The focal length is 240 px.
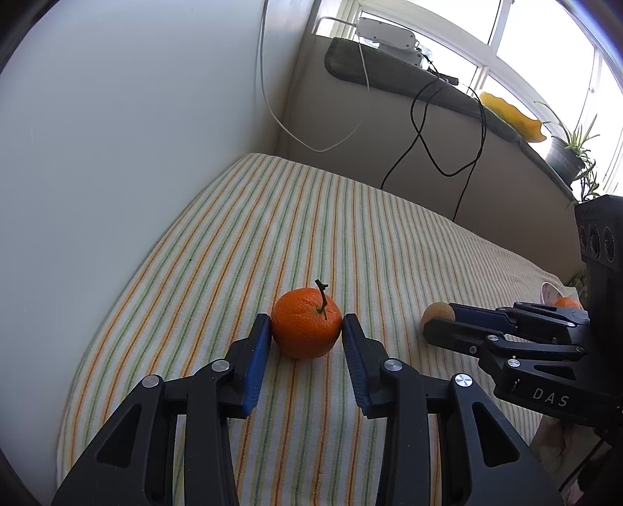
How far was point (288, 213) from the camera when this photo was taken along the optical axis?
8.04 inches

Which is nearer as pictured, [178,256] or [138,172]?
[138,172]

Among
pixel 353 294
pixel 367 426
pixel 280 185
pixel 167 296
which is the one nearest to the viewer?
pixel 367 426

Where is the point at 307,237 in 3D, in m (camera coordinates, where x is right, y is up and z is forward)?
(0.000, 0.017, 0.189)

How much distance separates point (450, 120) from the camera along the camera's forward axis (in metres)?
0.330

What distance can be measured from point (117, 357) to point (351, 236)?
0.194m

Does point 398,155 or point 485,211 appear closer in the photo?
point 398,155

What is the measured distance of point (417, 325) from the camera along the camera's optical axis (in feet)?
0.512

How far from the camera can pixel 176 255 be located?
147 millimetres

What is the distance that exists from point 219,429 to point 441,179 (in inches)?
20.62

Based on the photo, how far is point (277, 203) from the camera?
208 mm

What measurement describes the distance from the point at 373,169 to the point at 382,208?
221mm

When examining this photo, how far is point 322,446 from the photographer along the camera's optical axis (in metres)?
0.091

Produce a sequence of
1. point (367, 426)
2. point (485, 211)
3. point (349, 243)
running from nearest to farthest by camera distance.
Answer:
1. point (367, 426)
2. point (349, 243)
3. point (485, 211)

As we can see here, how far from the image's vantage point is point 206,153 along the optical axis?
0.591 feet

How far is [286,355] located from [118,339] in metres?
0.098

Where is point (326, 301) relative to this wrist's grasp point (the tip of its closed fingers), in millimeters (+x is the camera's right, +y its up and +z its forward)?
(10, 15, -17)

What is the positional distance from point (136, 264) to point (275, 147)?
364 millimetres

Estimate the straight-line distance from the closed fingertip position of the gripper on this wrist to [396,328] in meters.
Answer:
0.065

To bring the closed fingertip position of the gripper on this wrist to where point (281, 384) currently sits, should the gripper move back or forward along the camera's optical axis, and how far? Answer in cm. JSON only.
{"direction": "back", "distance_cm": 2.1}

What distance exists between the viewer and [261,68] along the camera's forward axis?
204mm

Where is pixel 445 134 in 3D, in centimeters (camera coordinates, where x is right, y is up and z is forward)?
(26.2, 23.7, 35.1)

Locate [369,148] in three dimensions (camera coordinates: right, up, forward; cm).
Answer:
(11.8, 20.8, 40.6)

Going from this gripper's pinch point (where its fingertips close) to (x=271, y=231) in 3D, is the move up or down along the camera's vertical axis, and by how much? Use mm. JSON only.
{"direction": "up", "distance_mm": 57}

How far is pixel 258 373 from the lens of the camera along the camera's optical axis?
0.084 m

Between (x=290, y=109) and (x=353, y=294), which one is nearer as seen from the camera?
(x=353, y=294)

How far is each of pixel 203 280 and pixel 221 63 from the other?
6.57 inches
